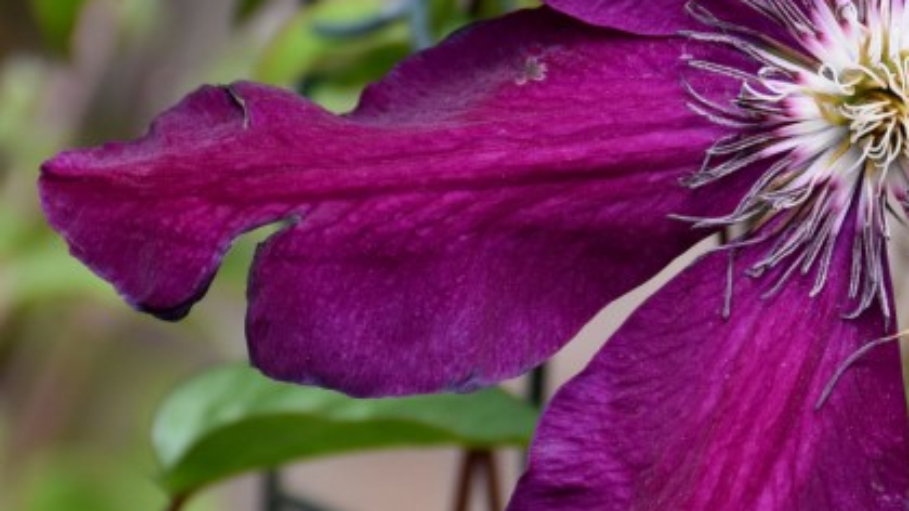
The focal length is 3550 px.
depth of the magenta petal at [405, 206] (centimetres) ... 32.4
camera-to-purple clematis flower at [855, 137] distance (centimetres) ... 34.6
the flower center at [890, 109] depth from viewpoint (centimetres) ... 34.5
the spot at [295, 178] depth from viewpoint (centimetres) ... 32.2
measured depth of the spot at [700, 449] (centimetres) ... 32.6
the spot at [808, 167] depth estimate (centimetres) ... 34.5
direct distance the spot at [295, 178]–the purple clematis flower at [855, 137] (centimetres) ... 5.7
